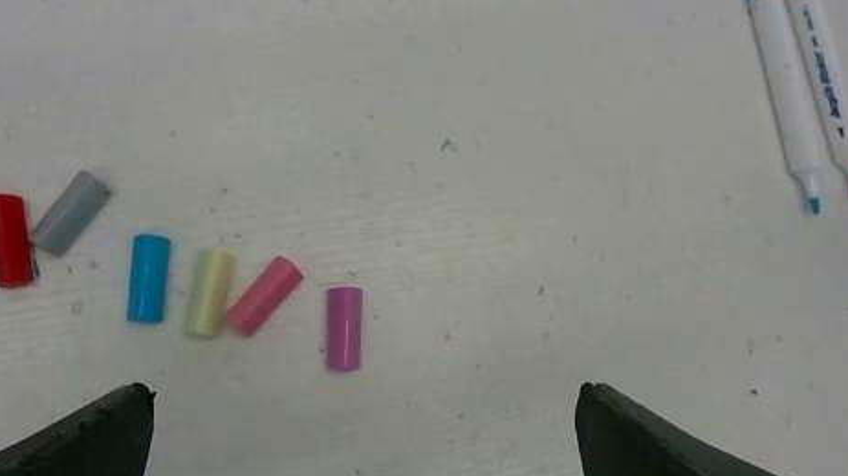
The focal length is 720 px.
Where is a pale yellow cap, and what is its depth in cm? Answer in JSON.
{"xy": [213, 262], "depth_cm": 25.3}
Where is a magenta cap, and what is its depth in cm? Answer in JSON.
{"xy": [343, 302], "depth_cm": 26.1}
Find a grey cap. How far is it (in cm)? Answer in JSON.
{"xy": [86, 193], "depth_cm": 24.3}
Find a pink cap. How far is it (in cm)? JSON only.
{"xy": [282, 277], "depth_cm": 25.7}
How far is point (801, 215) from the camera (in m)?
0.33
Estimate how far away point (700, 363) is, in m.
0.30
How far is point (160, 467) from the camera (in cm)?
24.7
